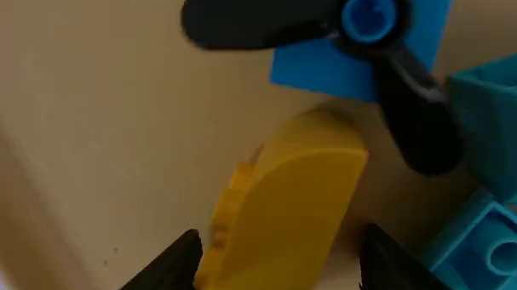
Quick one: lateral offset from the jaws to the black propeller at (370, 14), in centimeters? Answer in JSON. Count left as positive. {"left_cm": -1.6}
